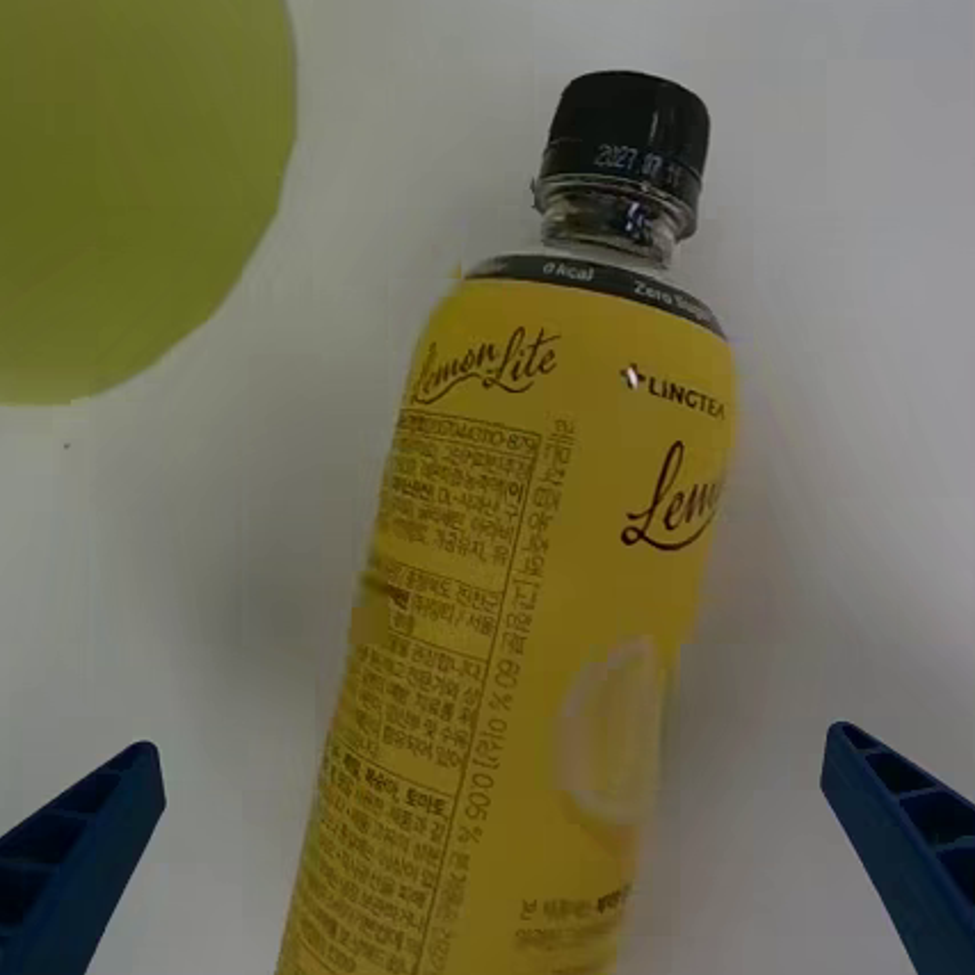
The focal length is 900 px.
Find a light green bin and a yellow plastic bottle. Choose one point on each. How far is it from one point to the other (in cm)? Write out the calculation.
Light green bin: at (87, 87), depth: about 16.1 cm
Yellow plastic bottle: at (524, 724), depth: about 14.4 cm
Gap in the image plane: about 13.6 cm
Depth gap = 16.1 - 14.4 = 1.7 cm
Distance = sqrt(gap in the image plane^2 + depth gap^2) = sqrt(13.6^2 + 1.7^2) = 13.7 cm
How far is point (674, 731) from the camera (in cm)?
19.8
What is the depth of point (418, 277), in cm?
22.0
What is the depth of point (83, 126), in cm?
16.4
